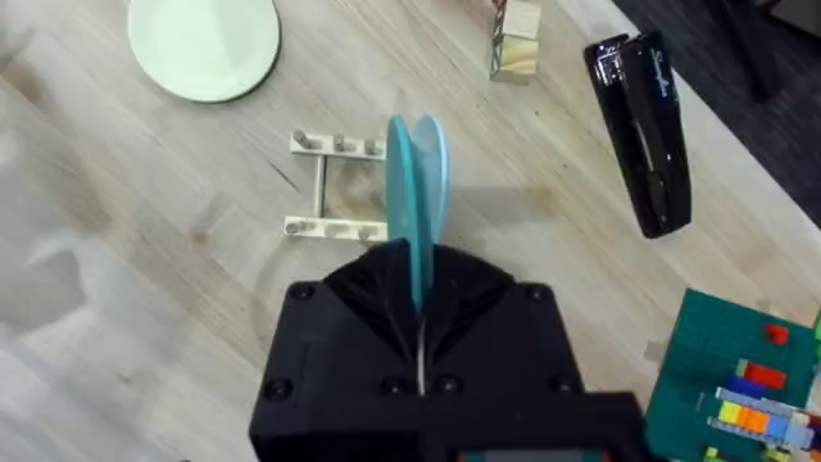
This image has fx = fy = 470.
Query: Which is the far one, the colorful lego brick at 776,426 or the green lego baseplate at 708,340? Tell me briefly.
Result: The green lego baseplate, I'd say.
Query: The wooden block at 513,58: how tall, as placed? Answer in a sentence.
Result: Its top is 3.0 cm up.
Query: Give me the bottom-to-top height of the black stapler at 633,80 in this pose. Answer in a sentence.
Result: I'd say 6.1 cm.
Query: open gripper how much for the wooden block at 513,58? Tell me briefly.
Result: Looks like 3.5 cm.
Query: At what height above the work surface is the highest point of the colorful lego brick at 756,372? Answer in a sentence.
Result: It reaches 2.4 cm.
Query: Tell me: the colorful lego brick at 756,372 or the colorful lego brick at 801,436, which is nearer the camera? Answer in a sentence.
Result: The nearer one is the colorful lego brick at 801,436.
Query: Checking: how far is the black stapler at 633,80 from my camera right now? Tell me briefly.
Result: Estimated at 38.2 cm.
